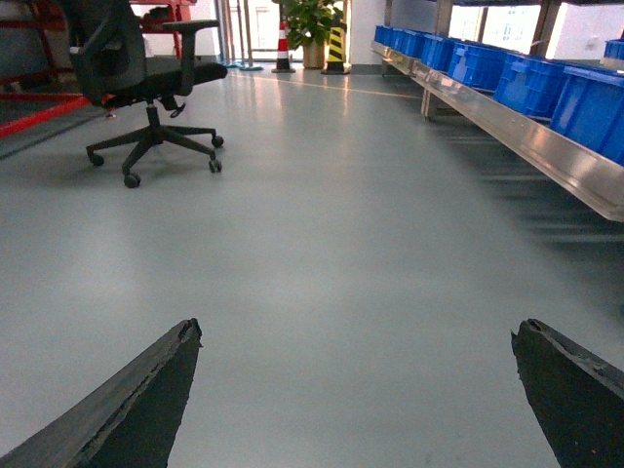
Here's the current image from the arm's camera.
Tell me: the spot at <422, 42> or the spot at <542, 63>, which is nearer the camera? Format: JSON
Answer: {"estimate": "spot at <542, 63>"}
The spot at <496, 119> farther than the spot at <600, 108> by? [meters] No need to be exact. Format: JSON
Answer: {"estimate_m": 0.4}
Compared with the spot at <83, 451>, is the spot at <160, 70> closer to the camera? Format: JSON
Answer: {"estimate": false}
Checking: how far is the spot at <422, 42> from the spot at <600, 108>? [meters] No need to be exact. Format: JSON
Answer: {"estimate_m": 1.8}
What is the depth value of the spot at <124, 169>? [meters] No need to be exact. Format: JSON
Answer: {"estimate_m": 1.6}
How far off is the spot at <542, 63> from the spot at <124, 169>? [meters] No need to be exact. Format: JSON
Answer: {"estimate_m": 1.6}
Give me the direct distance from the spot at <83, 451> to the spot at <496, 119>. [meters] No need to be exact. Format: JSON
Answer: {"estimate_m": 1.5}
